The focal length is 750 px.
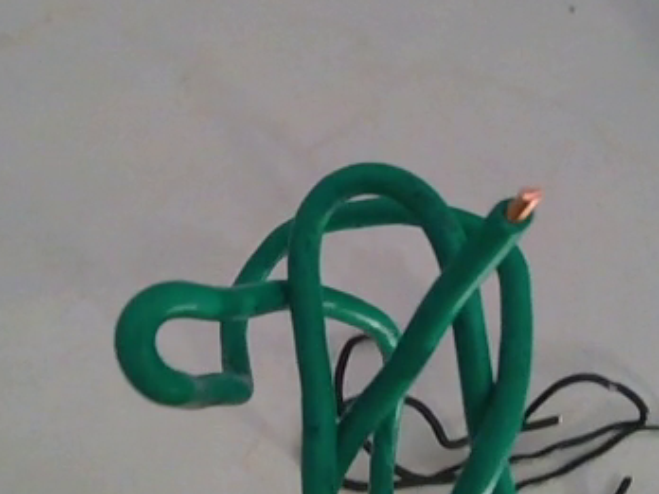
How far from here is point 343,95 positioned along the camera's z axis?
0.257 metres

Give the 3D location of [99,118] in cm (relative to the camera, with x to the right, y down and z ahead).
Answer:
(-6.6, -3.7, 21.8)

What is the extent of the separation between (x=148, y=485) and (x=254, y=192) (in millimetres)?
91

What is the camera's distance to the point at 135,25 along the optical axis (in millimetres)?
235

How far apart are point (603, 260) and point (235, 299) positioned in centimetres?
22.8

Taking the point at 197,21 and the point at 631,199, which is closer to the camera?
the point at 197,21

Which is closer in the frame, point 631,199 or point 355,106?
point 355,106

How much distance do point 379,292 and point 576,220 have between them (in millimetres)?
92

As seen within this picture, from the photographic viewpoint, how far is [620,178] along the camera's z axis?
0.294 metres

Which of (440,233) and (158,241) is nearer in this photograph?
(440,233)

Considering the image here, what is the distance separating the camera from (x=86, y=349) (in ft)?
0.629

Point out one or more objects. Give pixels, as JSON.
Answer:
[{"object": "curly green wire", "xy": [396, 334]}]

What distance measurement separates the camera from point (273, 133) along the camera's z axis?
23.9 cm

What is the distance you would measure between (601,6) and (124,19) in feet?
0.699

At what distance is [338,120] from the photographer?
0.251m

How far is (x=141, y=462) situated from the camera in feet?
0.610

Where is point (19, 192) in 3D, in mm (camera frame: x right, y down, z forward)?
(-83, -15, 201)

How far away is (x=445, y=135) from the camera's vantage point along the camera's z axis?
0.267m
